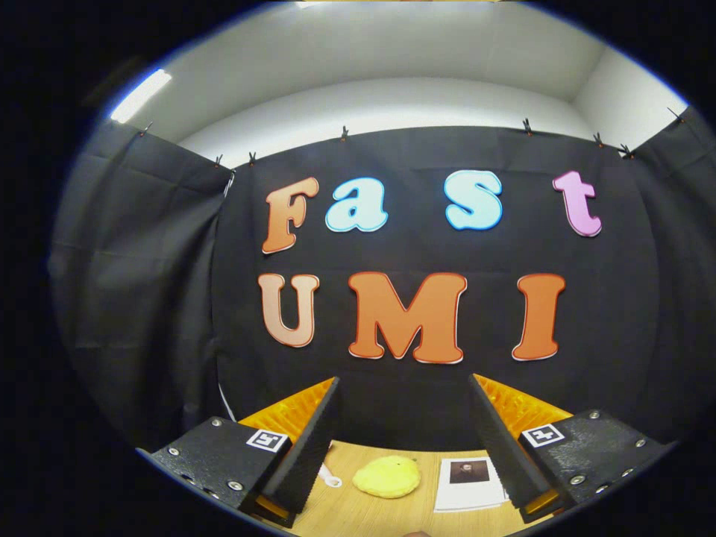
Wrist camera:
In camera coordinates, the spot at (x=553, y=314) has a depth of 59.0 centimeters.
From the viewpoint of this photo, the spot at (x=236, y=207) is 119.4 centimeters away.
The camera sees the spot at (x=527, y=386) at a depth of 57.6 centimeters.
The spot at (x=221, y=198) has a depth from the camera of 127.2 centimeters.
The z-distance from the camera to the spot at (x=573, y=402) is 48.0 centimeters.
